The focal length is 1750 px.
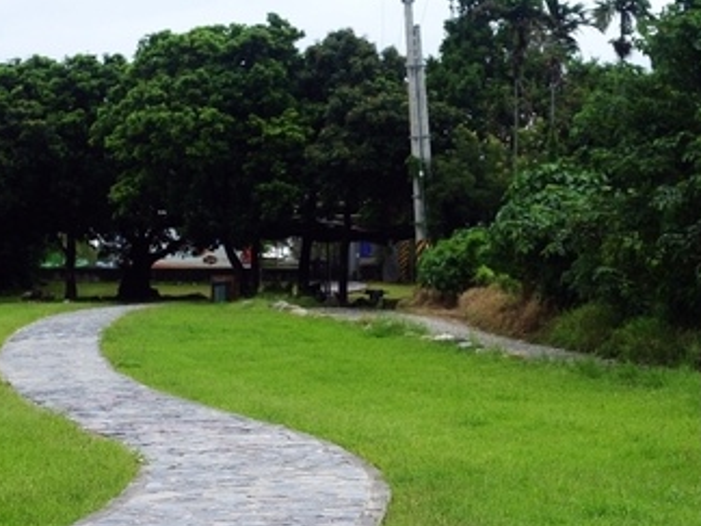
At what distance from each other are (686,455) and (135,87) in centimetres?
2396

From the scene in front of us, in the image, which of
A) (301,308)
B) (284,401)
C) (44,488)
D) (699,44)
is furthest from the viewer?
(301,308)

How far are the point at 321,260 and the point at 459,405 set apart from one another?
23.1 m

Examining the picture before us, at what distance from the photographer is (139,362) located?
1867cm

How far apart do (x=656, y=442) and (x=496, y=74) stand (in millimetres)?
24618

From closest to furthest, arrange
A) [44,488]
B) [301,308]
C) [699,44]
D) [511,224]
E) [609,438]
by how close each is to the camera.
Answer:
[44,488] < [609,438] < [699,44] < [511,224] < [301,308]

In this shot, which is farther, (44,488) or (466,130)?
(466,130)

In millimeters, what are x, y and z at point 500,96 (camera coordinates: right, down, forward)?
(3005, -3326, 35096)

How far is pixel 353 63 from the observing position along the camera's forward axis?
3404 cm

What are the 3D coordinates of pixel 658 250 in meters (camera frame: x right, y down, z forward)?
(3.18, -0.13, 18.02)

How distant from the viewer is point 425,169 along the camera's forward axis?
31205 millimetres

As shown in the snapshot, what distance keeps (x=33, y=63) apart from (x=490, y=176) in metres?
9.93

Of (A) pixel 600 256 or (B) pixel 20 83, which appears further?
(B) pixel 20 83

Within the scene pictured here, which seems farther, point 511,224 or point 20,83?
point 20,83

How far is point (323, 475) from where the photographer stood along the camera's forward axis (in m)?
10.2

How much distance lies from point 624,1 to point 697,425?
20.3 meters

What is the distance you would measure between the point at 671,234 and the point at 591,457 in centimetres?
625

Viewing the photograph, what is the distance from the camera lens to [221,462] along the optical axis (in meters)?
10.9

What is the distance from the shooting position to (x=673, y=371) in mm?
16736

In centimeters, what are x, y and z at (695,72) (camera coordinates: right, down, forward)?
(365, -201, 1854)

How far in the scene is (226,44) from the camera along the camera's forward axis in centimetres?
3413

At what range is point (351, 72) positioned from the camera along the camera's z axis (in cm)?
3400

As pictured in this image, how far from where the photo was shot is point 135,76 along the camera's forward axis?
3466 cm
